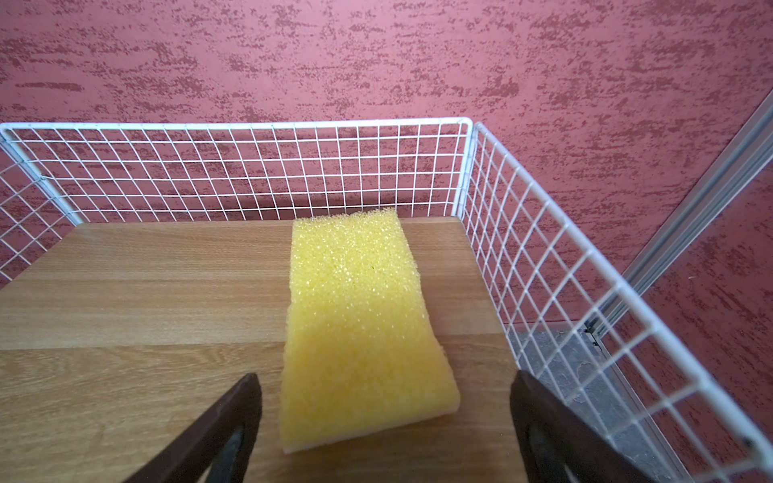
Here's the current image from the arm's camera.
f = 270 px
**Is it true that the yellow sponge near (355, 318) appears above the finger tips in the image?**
yes

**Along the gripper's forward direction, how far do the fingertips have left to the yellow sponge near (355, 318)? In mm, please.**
roughly 32 mm

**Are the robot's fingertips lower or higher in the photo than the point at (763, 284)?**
lower

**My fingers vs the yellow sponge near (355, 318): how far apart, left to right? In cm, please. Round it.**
1 cm to the left

